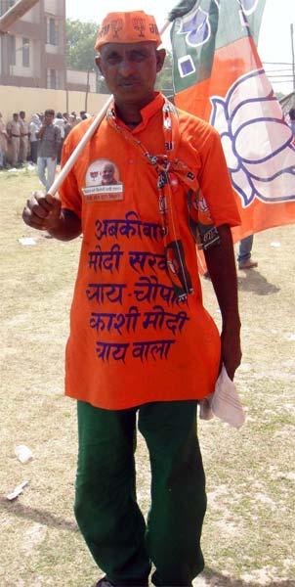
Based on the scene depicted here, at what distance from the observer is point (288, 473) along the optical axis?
3363 mm

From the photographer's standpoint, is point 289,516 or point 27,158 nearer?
point 289,516

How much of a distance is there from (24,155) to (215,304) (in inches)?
715

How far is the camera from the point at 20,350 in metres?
5.16

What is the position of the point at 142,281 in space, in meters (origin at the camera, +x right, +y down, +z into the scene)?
(-0.02, -0.04, 2.05)

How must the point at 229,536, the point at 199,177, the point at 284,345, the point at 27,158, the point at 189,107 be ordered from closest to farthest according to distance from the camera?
the point at 199,177 → the point at 229,536 → the point at 189,107 → the point at 284,345 → the point at 27,158

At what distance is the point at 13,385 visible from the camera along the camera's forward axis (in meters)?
4.49

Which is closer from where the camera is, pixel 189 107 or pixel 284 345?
pixel 189 107

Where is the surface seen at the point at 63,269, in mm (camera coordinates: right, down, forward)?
(-953, -270, 7855)

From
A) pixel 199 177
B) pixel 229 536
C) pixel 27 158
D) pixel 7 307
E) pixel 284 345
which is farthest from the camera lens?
pixel 27 158

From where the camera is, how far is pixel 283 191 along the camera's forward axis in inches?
147

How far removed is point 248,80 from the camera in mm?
3635

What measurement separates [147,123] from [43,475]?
197cm

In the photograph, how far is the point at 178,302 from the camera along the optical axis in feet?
6.79

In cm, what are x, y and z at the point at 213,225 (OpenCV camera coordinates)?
(20, -20, 208)

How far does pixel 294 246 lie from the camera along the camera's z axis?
928 centimetres

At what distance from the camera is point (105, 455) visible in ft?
7.13

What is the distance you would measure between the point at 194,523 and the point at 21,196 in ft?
42.3

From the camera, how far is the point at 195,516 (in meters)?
2.20

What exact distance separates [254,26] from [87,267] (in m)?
2.21

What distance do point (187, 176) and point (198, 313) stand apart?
0.42 meters

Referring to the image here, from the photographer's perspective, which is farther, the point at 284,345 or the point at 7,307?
the point at 7,307

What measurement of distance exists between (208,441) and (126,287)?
1.85 m
